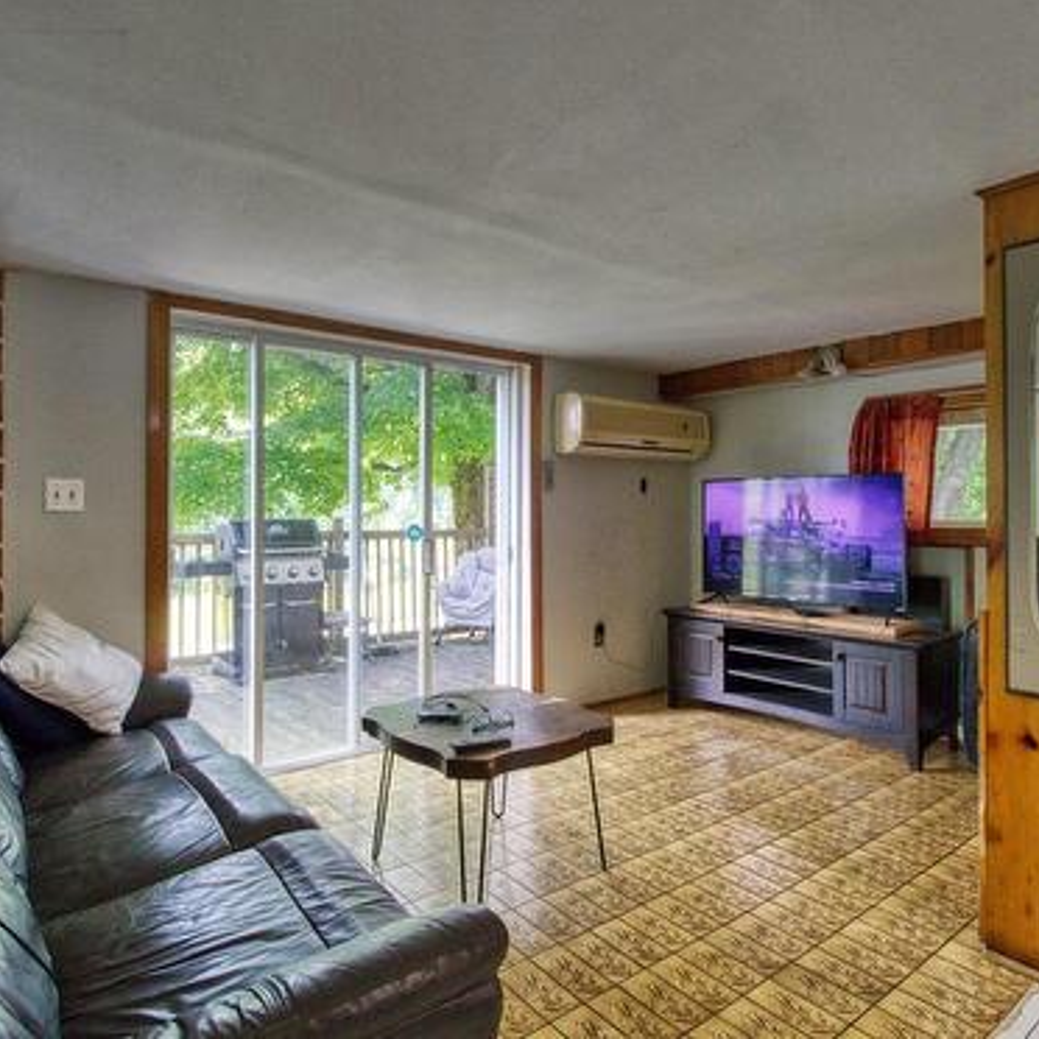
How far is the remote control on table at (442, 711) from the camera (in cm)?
241.9
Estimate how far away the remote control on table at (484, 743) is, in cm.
215.6
